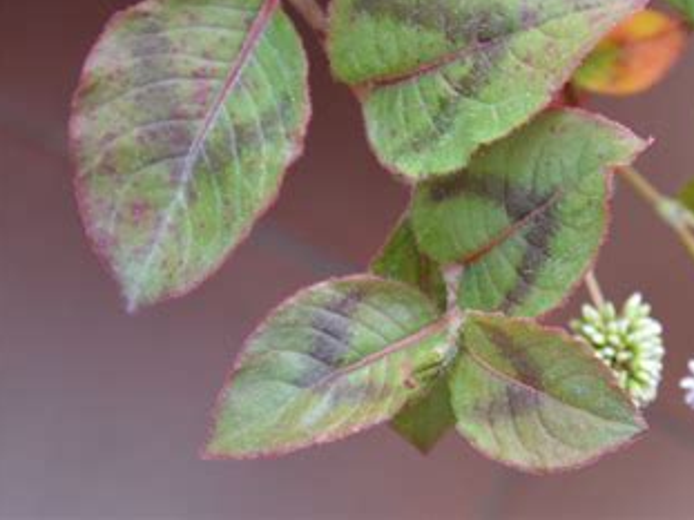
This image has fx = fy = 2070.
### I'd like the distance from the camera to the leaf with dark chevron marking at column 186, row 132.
17.5 centimeters.

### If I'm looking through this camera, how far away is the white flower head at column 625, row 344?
19.6 centimeters.

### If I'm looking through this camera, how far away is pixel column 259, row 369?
17.5 centimeters.

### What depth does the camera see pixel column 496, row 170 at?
17.9 centimeters.

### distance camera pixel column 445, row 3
17.2 centimeters.

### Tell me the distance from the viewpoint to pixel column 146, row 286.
17.1 centimeters.

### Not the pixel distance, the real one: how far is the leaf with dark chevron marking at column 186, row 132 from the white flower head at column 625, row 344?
4.8 centimeters.

